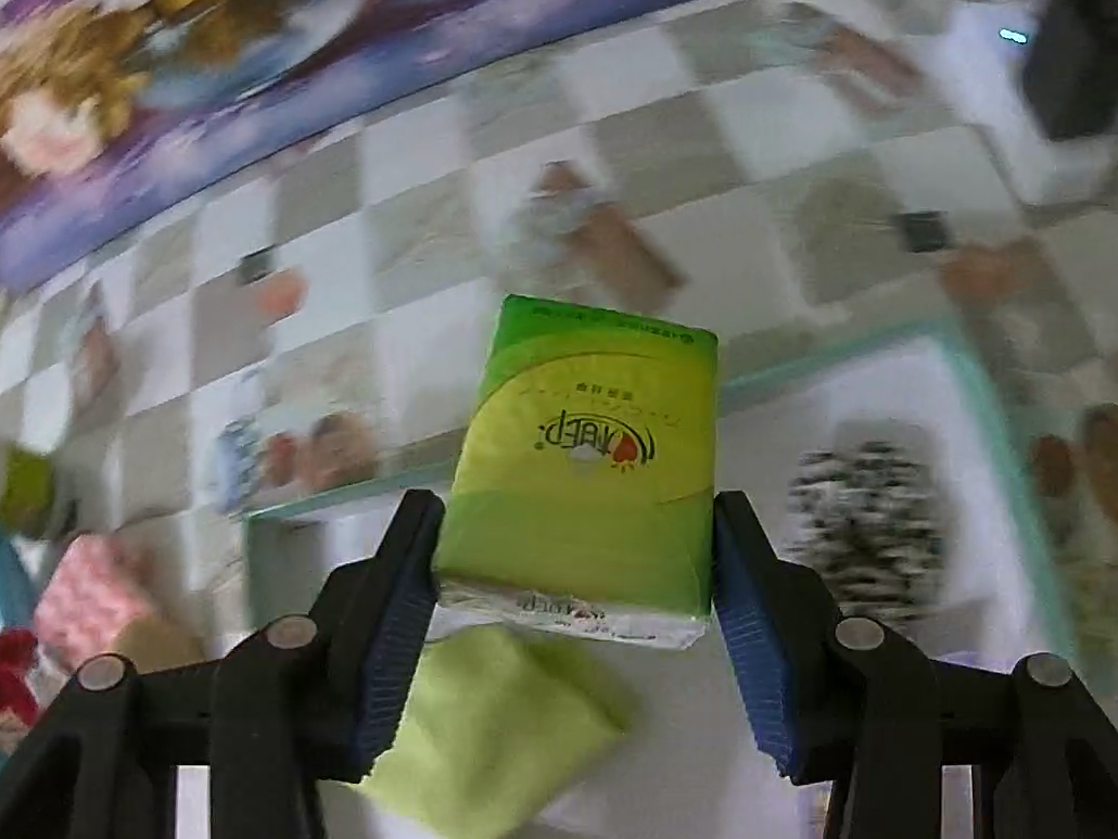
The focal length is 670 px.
Q: Suppose the black adapter at pixel x=1088, y=47 and the green tissue pack at pixel x=582, y=487 swapped spots. In the image, which side of the green tissue pack at pixel x=582, y=487 would the black adapter at pixel x=1088, y=47 then be on: right or left?
A: Left
Q: Is `depth(the black adapter at pixel x=1088, y=47) - depth(the green tissue pack at pixel x=582, y=487)` positive or negative?
A: Positive
Q: With depth measured from the camera, does `depth(the green tissue pack at pixel x=582, y=487) > depth(the black adapter at pixel x=1088, y=47)` hold?
A: No
Q: When passing the black adapter at pixel x=1088, y=47 over to the green tissue pack at pixel x=582, y=487, does the object travel rightward in the photo?
A: No
